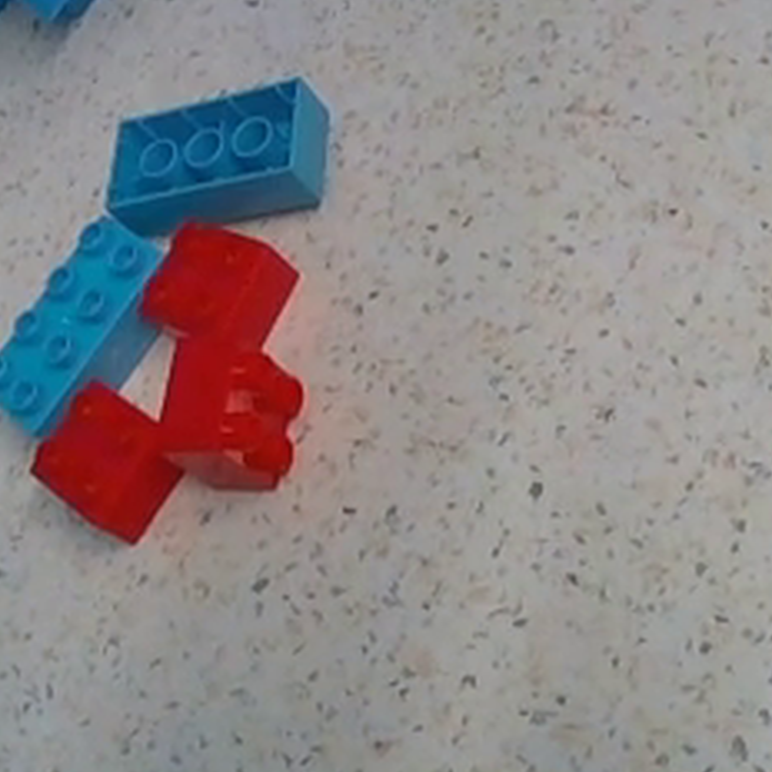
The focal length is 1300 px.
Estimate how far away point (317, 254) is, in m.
0.368
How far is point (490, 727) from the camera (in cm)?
28.3
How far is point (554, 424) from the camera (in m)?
0.309
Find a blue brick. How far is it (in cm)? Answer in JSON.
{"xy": [244, 154], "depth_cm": 36.6}
